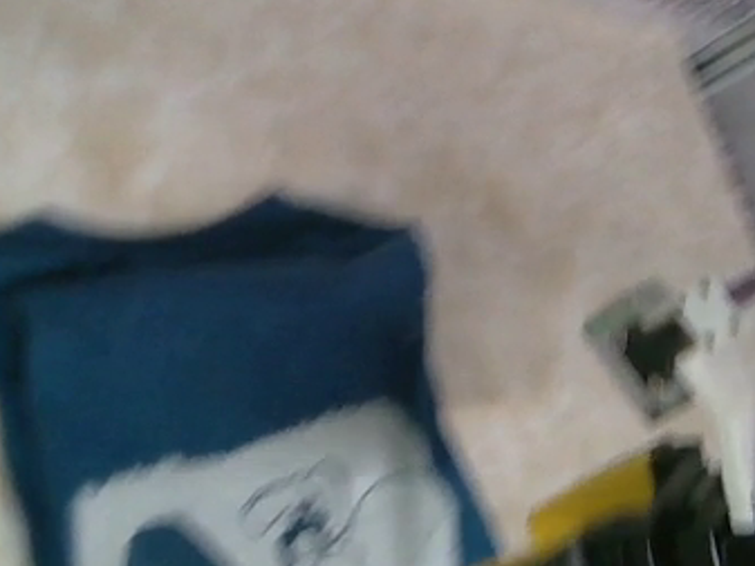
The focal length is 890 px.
### In the direction the gripper is pointing, how far off is the blue cloth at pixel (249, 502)?
(A) 4.5 inches (B) 27.8 inches (C) 15.1 inches (D) 8.2 inches
(D)

### Checking alignment with the blue cloth: does the arm go left or right?
(A) left (B) right
(A)

